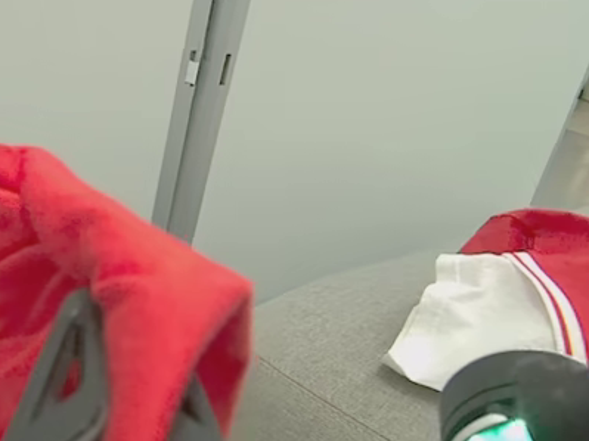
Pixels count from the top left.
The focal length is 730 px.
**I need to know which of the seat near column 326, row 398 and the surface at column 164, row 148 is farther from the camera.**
surface at column 164, row 148

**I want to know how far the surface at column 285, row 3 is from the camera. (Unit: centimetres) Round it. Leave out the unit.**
86

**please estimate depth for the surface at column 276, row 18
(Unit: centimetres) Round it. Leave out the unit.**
86

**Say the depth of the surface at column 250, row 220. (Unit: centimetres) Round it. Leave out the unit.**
97

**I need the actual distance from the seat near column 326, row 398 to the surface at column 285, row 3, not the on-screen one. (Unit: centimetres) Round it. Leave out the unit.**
50

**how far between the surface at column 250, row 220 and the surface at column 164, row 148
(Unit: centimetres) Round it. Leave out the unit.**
20

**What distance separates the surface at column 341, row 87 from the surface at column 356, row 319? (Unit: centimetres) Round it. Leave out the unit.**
47

